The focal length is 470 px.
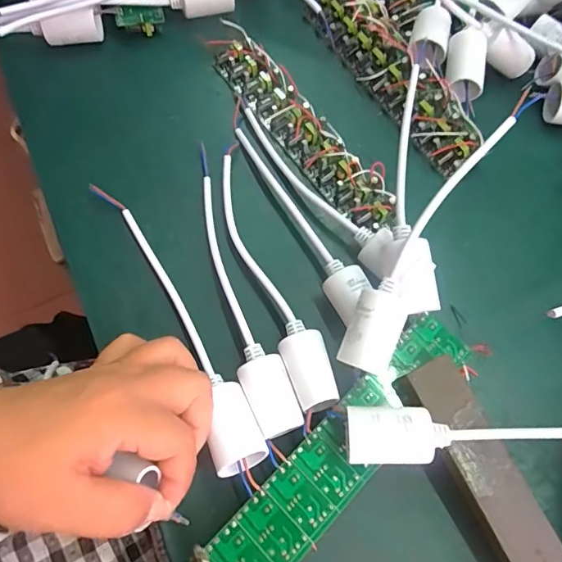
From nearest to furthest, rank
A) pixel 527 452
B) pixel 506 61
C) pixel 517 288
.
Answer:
pixel 527 452 → pixel 517 288 → pixel 506 61

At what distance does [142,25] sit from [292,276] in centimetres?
25.6

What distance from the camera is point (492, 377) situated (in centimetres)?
29.8

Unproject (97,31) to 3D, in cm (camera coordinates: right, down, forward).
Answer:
(-15.2, -20.8, 38.6)

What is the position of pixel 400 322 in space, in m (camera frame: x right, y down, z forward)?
(0.065, 0.023, 0.256)

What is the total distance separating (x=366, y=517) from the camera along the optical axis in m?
0.260

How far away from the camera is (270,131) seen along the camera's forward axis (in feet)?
1.171

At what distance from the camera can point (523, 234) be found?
0.323 metres

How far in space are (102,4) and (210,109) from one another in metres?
0.128

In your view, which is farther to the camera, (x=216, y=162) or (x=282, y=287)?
(x=216, y=162)

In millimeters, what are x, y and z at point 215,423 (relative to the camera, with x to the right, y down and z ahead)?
(-35, 76, 249)

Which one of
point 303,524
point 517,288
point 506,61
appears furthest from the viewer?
point 506,61

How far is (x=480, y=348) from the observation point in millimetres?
301

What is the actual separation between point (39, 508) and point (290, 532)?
0.400 feet

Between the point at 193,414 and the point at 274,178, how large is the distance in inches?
7.32

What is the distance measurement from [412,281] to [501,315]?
8.7cm

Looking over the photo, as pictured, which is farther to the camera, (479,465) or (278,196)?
(278,196)

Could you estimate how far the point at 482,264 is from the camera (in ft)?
1.030

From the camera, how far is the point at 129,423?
0.210 m

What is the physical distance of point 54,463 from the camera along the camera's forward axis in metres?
0.195

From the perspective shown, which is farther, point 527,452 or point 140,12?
point 140,12

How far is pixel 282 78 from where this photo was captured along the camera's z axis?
1.197 ft

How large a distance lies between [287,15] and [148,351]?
327 mm
